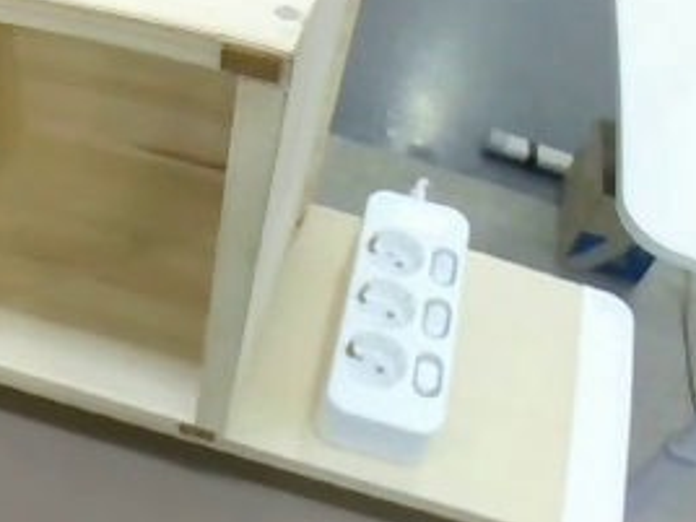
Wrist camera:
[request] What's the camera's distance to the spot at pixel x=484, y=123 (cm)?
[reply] 219.5 cm.
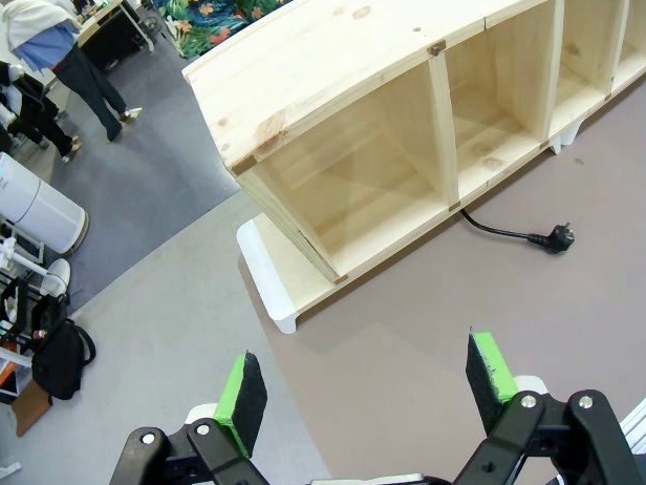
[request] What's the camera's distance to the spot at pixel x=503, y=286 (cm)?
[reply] 50.0 cm.
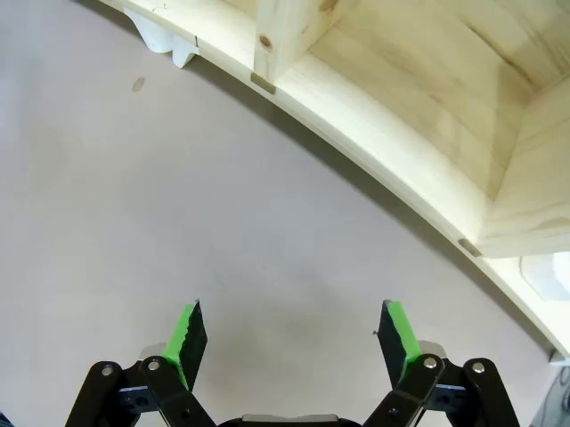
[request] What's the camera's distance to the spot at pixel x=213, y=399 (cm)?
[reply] 23.0 cm.
